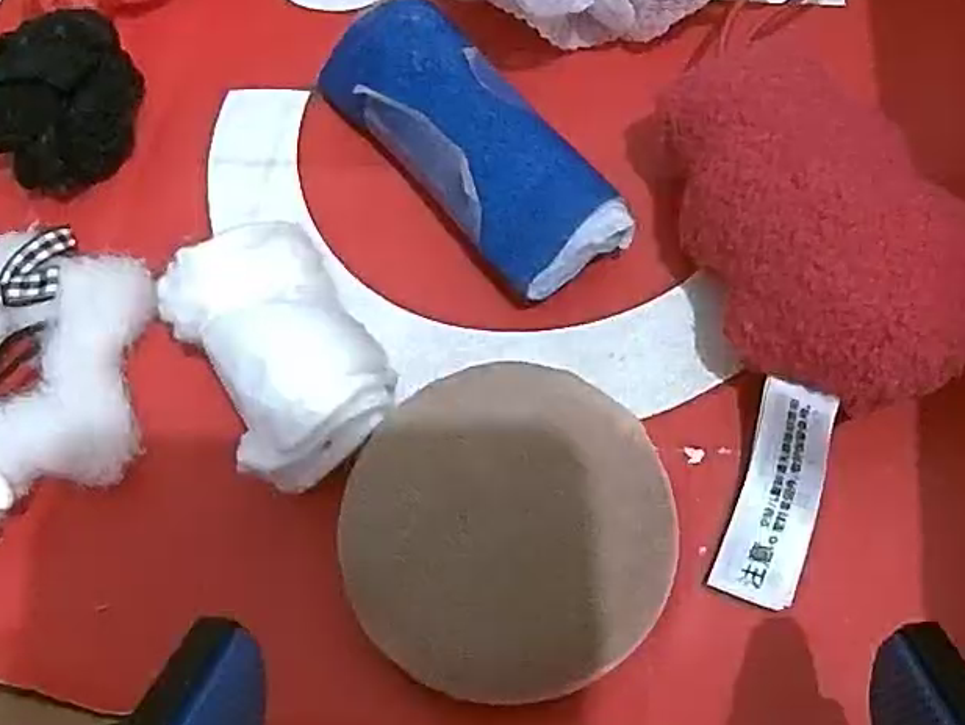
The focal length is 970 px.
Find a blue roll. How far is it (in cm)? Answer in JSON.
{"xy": [504, 176], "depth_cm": 16.8}
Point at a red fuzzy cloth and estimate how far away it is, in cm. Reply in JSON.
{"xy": [851, 268], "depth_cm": 14.2}
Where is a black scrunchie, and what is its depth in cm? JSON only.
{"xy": [52, 91], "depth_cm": 17.5}
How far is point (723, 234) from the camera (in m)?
0.155
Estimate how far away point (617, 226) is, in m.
0.166
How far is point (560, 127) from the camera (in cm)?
19.2
